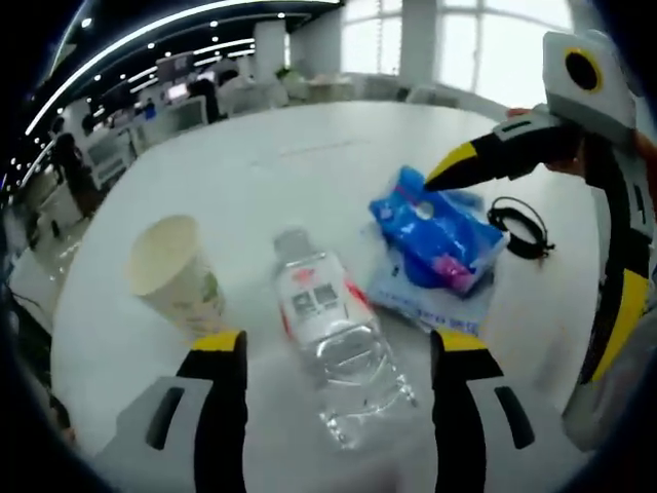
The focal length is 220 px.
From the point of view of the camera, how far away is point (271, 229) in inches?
9.39

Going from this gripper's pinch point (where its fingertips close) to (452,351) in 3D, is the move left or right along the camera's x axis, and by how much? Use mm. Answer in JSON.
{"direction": "right", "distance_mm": 53}

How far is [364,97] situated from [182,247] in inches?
98.51

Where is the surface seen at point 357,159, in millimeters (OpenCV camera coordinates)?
(37, -147, 378)

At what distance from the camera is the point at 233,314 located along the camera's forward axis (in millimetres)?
161

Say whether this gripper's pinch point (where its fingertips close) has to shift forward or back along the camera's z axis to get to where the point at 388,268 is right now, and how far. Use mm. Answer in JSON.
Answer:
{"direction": "forward", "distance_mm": 64}

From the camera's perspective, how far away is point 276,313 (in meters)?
0.17

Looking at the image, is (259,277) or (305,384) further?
(259,277)

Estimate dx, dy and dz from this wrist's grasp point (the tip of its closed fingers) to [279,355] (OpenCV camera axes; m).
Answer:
(-0.039, 0.034, 0.015)

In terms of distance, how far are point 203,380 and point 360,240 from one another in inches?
7.49

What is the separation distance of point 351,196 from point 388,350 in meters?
0.20

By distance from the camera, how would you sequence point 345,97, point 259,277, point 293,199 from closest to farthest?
point 259,277 < point 293,199 < point 345,97

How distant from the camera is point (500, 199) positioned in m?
0.30

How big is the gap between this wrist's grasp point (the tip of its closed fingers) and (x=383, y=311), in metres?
0.06

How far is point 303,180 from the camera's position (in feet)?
1.05

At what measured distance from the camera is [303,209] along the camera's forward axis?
0.27m

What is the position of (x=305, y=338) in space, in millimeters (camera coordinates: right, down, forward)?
(-16, 51, 104)

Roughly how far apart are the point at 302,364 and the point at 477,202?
274 millimetres

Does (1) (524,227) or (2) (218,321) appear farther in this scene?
(1) (524,227)

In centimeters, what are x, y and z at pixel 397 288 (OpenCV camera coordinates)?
(5.0, 3.9, 17.3)

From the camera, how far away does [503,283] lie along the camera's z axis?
0.18 m

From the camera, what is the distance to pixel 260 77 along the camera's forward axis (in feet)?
12.71

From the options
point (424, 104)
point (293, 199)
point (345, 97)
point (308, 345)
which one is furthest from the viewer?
point (345, 97)

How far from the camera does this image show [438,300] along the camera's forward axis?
0.538 feet

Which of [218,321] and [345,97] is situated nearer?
[218,321]

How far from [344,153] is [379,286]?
0.999ft

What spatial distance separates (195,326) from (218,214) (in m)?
0.18
